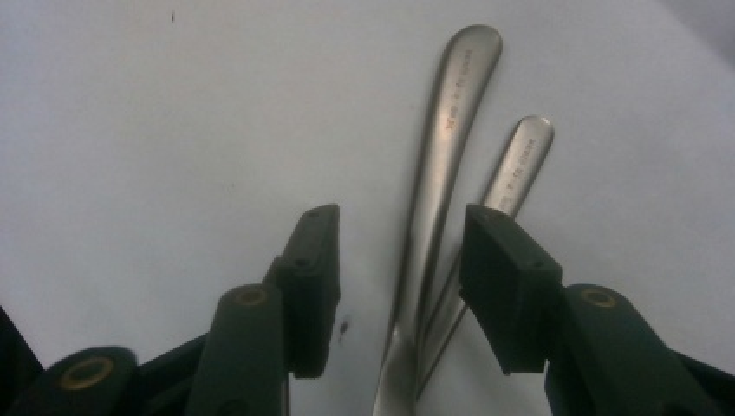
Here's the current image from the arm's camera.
### I want to know how far pixel column 333, row 288 is from the camera.
3 inches

### What is the direct line distance between the long handle at column 455, row 111 and the shorter handle at column 520, row 163?
1 inch

### How far apart are pixel column 394, row 370 and pixel column 687, row 149 in real space, point to point?
5 inches

